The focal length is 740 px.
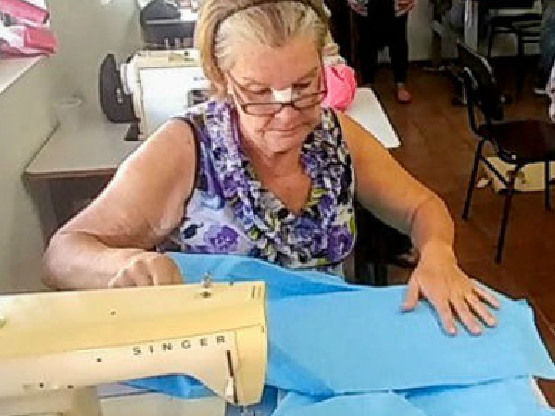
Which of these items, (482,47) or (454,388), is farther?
(482,47)

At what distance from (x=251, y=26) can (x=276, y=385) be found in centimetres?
60

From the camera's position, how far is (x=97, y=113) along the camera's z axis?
8.47 ft

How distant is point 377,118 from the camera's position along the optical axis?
223 cm

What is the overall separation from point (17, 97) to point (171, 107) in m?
0.42

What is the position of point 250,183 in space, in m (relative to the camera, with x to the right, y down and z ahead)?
(-0.05, -0.05, 1.34)

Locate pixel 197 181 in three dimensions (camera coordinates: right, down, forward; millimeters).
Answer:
(-141, -48, 1354)

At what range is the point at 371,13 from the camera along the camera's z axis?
15.4ft

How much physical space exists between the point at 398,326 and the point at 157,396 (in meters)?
0.36

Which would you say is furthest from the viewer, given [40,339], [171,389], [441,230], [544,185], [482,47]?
[482,47]

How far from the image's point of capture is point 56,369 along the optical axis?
2.79ft

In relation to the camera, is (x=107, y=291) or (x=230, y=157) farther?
(x=230, y=157)

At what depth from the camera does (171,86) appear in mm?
1992

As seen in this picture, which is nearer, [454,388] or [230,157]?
[454,388]

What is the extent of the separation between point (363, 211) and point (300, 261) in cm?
36

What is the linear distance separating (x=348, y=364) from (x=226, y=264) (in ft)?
0.94

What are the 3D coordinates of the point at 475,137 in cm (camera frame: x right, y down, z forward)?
(112, -40, 404)

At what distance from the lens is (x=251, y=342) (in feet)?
2.85

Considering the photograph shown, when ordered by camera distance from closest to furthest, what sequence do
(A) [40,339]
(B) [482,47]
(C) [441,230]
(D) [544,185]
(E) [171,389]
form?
(A) [40,339] < (E) [171,389] < (C) [441,230] < (D) [544,185] < (B) [482,47]

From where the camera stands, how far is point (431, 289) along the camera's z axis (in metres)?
1.13

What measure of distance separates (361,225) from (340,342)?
0.82m

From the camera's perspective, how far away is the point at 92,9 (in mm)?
2916

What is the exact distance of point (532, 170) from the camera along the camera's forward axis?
358cm
